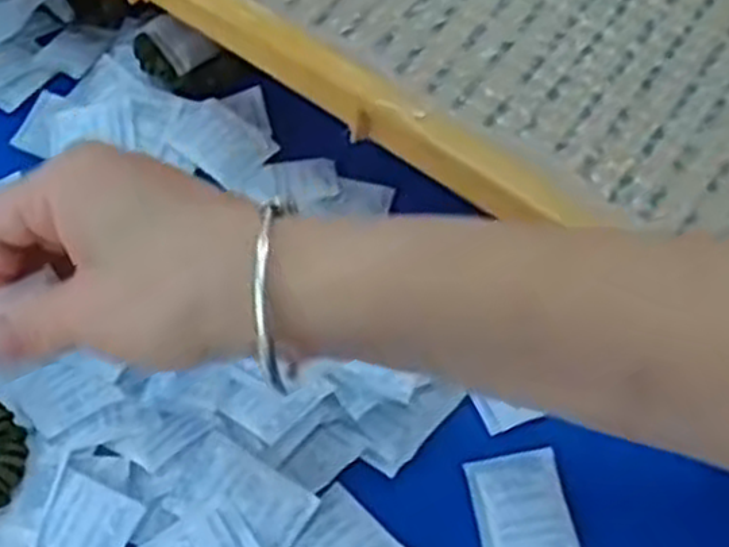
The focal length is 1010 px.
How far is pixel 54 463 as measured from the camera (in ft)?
1.165

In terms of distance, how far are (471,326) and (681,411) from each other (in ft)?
0.200

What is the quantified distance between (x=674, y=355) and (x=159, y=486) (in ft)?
0.604

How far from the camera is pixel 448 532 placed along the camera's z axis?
0.364 meters

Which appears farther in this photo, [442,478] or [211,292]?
[442,478]

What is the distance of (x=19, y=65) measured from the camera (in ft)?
1.631

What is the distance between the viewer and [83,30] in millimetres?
523

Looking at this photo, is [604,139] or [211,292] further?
[604,139]

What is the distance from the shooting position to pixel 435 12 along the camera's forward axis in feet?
1.499

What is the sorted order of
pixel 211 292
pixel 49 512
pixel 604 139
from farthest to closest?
pixel 604 139 > pixel 49 512 > pixel 211 292

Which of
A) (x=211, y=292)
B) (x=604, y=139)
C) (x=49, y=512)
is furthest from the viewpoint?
(x=604, y=139)

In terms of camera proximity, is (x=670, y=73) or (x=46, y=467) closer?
(x=46, y=467)

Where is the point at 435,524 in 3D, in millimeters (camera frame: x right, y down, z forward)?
(24, 89, 365)

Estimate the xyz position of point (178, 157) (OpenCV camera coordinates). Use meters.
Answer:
(-0.087, -0.054, 0.464)

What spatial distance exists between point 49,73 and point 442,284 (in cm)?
31.0

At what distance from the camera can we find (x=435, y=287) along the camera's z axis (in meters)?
0.267

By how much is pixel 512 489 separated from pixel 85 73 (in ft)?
0.955

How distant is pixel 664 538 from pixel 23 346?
0.225 m

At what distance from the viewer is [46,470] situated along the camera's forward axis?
35.4 centimetres

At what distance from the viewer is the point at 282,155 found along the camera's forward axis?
468mm

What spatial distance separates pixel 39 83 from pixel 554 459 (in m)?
0.307

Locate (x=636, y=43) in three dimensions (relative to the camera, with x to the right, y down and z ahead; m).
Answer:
(0.117, -0.101, 0.460)

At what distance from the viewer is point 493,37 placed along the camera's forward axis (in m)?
0.453
